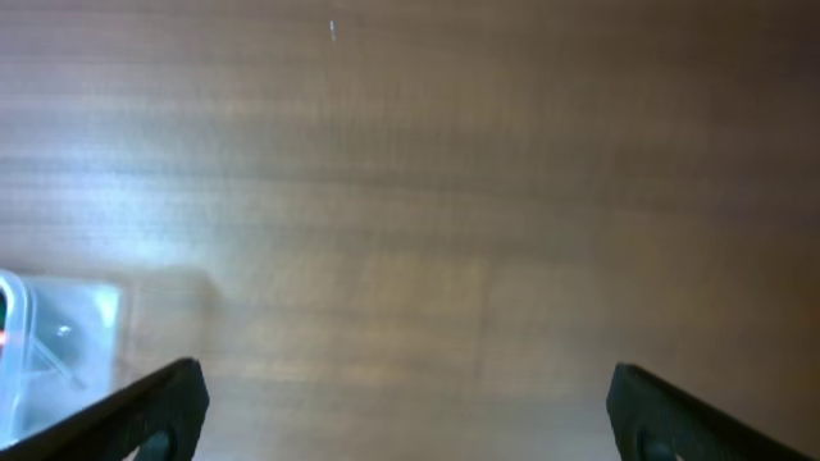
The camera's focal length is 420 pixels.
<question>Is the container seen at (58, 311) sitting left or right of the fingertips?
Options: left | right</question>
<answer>left</answer>
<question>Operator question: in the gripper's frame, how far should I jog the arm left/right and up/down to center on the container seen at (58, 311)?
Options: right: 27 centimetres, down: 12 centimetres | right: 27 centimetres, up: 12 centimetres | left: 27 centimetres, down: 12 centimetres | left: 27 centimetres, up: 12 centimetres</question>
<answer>left: 27 centimetres, down: 12 centimetres</answer>
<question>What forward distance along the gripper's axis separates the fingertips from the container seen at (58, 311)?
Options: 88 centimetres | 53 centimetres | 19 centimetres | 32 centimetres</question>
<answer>19 centimetres</answer>
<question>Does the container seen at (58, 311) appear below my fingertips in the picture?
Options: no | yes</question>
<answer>no</answer>
